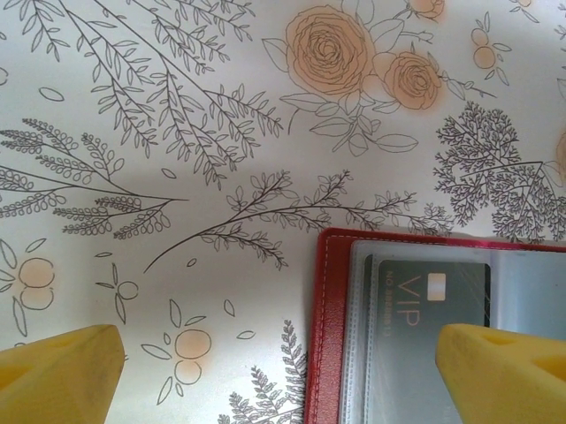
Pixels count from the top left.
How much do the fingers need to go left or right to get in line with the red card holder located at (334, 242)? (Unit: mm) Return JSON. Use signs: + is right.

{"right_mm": 17}

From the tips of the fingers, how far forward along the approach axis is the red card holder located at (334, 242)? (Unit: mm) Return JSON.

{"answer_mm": 49}

